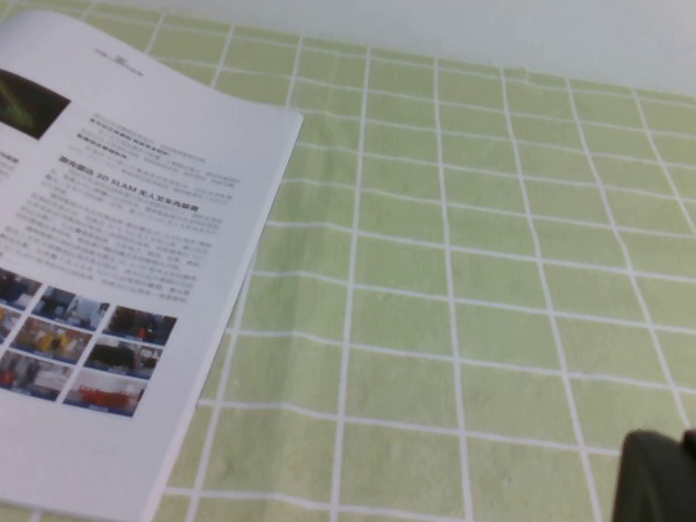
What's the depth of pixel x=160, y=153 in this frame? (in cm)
The depth is 42.8 centimetres.
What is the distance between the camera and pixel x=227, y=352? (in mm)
Somewhere near 324 millimetres.
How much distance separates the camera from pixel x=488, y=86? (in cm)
The camera is 55.0 centimetres from pixel x=488, y=86.
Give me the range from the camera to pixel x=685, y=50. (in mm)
Somewhere near 561 millimetres.
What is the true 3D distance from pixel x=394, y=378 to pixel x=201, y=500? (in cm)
Around 9.5 centimetres.
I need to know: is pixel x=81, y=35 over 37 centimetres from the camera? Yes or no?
Yes.
